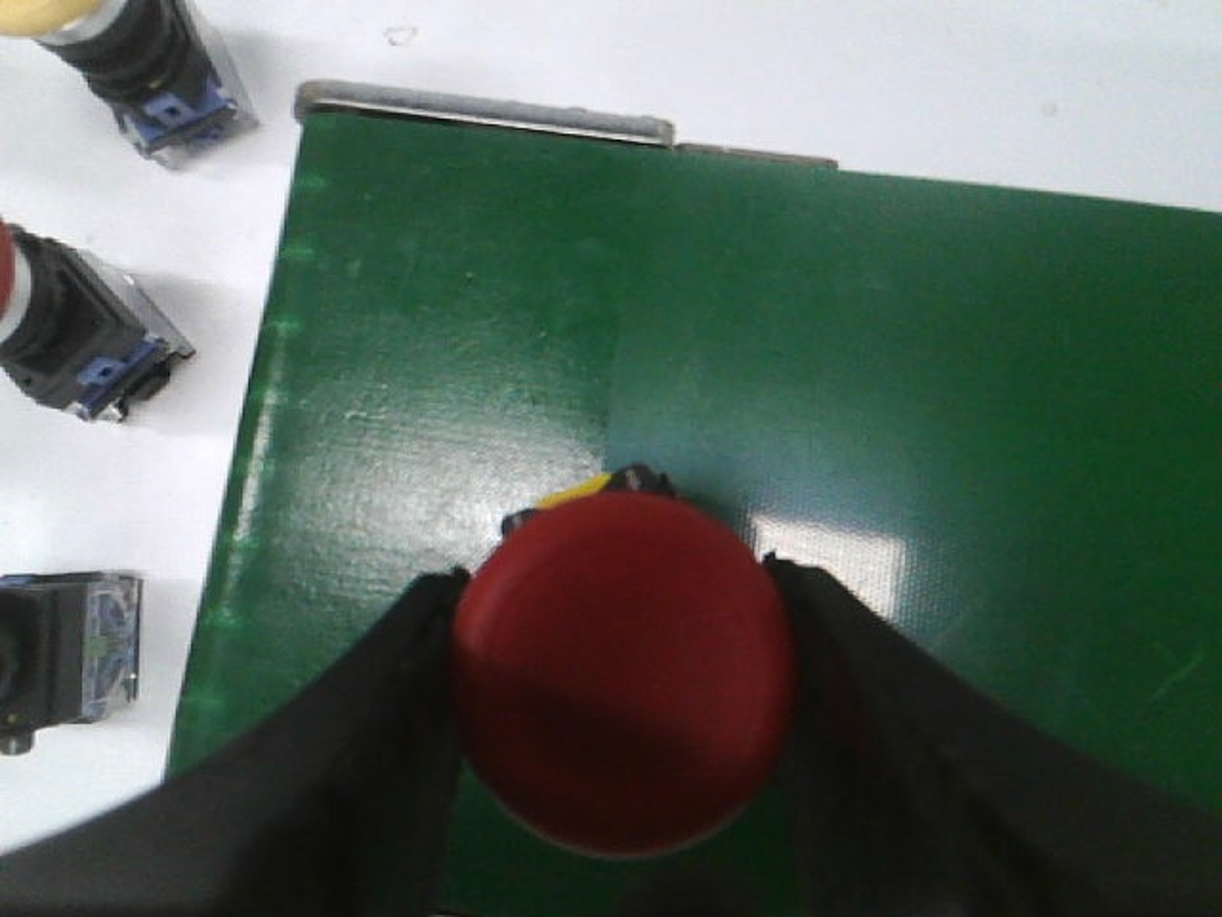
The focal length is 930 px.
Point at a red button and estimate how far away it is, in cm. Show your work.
Position in the image: (625, 640)
Endpoints: (623, 493), (623, 854)
Apparent size = 854 - 493 = 361 px
Actual size ~ 4.1 cm
Distance = focal length * actual size / apparent size = 930 * 4.1 / 361 = 10.6 cm
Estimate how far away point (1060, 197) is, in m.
0.18
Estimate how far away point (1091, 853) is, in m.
0.06
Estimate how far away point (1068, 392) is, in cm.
17.6
